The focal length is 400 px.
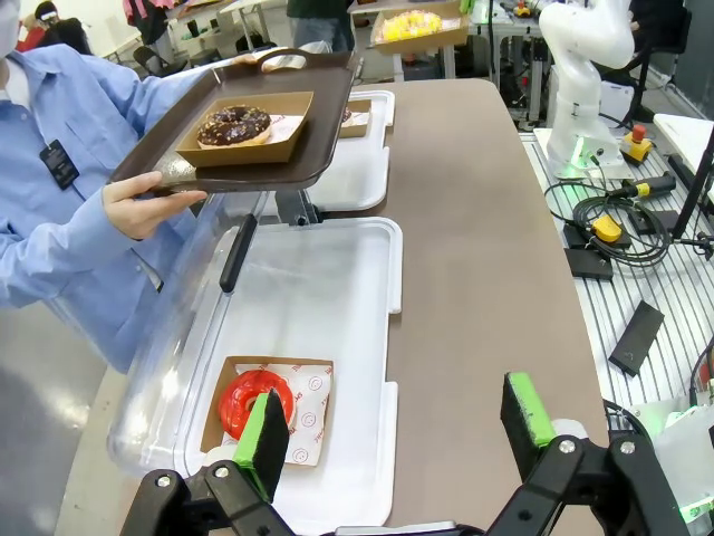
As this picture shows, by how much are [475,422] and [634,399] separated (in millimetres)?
386

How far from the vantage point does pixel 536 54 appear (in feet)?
6.168

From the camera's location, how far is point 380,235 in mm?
633

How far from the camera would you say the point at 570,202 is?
3.029ft

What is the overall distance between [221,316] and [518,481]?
1.418 ft

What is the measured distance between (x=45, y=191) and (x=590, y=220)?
1111 mm

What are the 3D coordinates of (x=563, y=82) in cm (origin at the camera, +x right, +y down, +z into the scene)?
(54.7, -49.4, 84.5)

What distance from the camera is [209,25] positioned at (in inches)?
121.02

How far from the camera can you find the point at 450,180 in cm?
75.4

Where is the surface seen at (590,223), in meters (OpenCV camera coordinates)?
(0.585, -0.127, 0.853)

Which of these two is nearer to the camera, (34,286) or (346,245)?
(34,286)

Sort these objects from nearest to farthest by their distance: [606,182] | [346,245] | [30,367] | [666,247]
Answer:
[346,245] < [666,247] < [606,182] < [30,367]

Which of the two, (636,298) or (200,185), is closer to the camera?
(200,185)

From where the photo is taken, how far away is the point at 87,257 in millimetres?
398

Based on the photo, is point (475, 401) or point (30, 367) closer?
point (475, 401)

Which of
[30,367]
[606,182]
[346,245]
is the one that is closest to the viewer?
[346,245]

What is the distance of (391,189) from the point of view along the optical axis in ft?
2.416

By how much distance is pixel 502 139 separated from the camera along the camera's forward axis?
854 mm

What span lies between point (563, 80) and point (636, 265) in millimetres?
490

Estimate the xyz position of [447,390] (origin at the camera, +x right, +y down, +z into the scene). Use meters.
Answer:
(0.119, 0.136, 0.463)

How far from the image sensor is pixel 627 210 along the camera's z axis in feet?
2.924

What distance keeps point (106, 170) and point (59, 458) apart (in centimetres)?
137.6

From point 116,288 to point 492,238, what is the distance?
59.4 centimetres
